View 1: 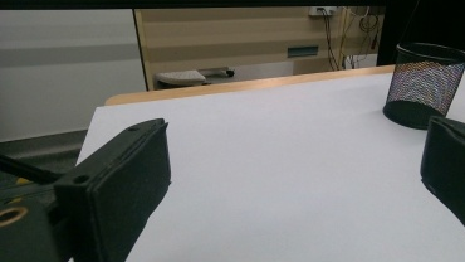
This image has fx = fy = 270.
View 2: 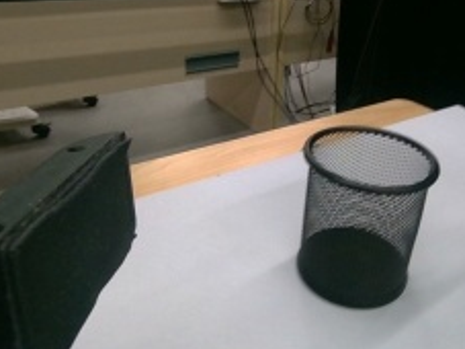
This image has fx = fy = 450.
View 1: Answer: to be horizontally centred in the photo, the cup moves left.
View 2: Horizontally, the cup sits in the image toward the right.
